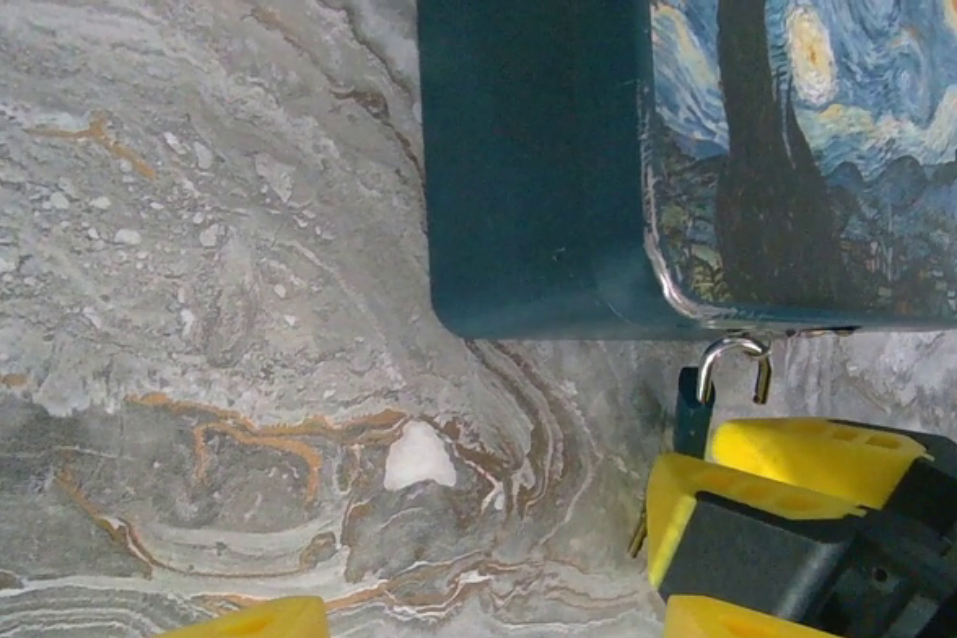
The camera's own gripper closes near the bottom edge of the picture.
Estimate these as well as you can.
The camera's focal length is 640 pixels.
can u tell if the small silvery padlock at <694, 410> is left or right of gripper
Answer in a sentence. The lateral correction needed for the small silvery padlock at <694, 410> is to the right.
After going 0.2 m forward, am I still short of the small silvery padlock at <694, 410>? no
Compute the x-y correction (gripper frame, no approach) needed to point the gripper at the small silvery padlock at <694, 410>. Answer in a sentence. In the gripper's own frame, pointing the fingers straight at the small silvery padlock at <694, 410> calls for a shift of 0.064 m to the right and 0.022 m down.
